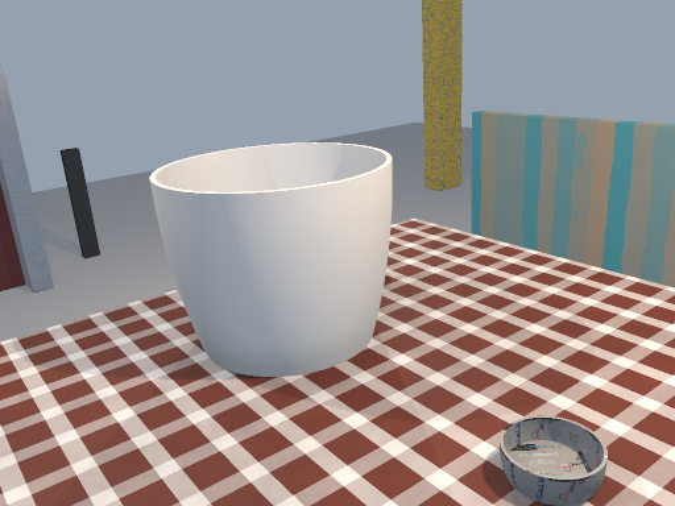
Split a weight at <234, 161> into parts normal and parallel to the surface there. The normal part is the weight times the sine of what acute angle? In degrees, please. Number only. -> 1
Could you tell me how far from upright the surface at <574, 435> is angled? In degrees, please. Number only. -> 6
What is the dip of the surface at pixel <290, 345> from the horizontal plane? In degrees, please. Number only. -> 77
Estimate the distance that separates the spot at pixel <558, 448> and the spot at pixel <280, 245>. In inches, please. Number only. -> 9.7
